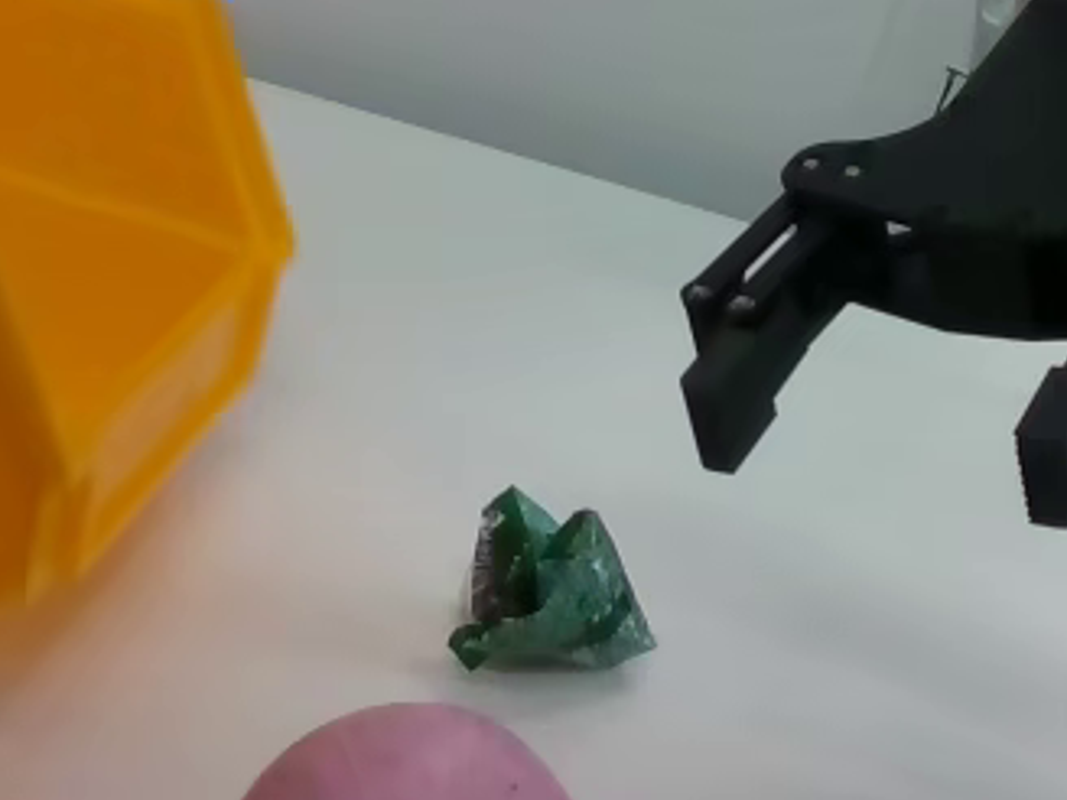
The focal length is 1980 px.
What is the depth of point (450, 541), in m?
0.51
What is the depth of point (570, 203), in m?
0.77
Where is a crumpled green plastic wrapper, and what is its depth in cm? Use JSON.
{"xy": [557, 593], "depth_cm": 44.7}
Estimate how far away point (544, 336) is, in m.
0.64
